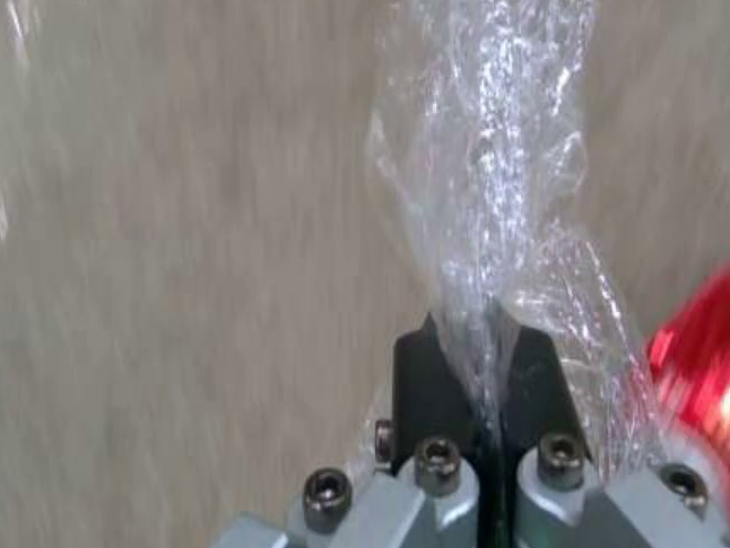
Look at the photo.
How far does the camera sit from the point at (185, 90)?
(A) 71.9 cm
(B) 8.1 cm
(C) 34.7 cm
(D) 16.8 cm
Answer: C
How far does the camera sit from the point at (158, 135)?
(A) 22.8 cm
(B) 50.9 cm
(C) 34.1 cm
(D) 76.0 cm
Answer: C
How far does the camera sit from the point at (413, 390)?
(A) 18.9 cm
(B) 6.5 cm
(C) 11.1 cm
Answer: C
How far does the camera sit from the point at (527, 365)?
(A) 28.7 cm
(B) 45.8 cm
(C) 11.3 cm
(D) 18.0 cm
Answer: C
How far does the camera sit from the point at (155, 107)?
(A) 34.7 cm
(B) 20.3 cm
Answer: A
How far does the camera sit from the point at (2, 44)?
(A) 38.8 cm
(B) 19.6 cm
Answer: A
